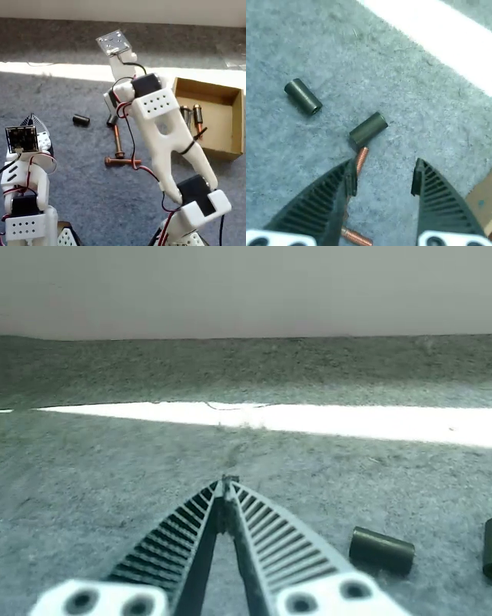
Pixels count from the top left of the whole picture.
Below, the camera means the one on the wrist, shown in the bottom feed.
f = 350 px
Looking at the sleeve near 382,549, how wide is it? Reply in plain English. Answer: Side to side, the width of the sleeve near 382,549 is about 2 cm.
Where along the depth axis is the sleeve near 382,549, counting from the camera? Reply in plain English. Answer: The range from the camera to the sleeve near 382,549 is 20 cm.
